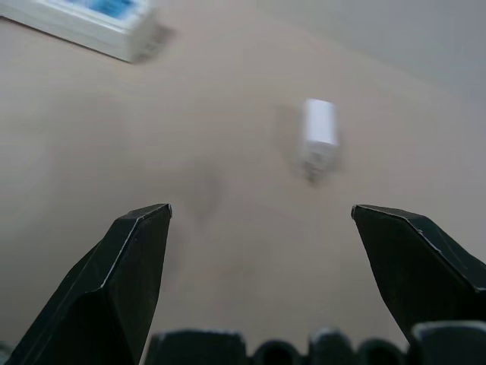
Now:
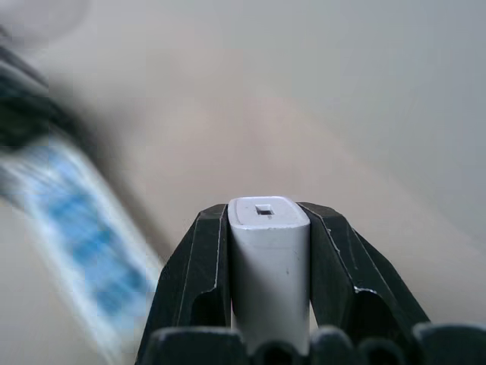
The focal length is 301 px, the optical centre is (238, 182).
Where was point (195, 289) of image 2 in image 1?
on the gripper
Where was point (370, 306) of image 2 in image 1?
on the gripper
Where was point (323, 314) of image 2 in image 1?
on the gripper
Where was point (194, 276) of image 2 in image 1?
on the gripper
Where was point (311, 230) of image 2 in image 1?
on the gripper
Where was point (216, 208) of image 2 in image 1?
on the gripper
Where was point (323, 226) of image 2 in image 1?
on the gripper
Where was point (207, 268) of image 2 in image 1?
on the gripper
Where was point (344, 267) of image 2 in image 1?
on the gripper
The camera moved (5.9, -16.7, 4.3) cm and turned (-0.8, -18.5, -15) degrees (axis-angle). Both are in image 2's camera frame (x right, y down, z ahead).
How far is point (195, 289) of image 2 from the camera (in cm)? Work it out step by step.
Match in image 1: it moves with the camera, so can't triangulate
Estimated depth ≈ 6.0 cm
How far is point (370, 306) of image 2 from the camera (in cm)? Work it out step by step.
Match in image 1: it moves with the camera, so can't triangulate
Estimated depth ≈ 6.0 cm
